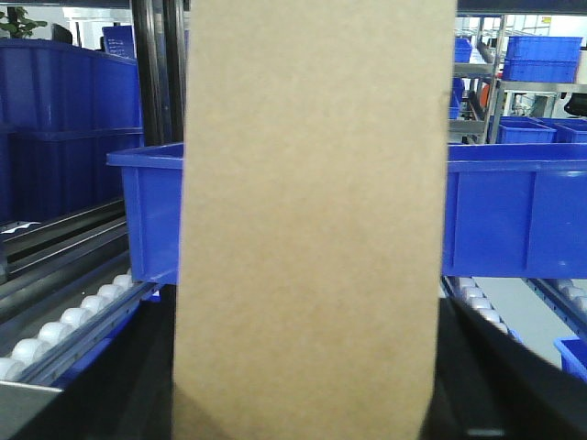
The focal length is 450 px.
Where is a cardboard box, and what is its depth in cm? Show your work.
Pixel: (316, 203)
Edge pixels: (181, 213), (443, 226)
Span in pixels = √((443 − 181)² + (226 − 213)²) = 262 px
Actual span ≈ 4.6 cm
Distance = focal length × actual span / span in pixels = 450 × 4.6 / 262 = 7.9 cm
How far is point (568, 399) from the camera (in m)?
0.065
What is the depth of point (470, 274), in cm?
66.1
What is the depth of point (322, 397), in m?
0.082
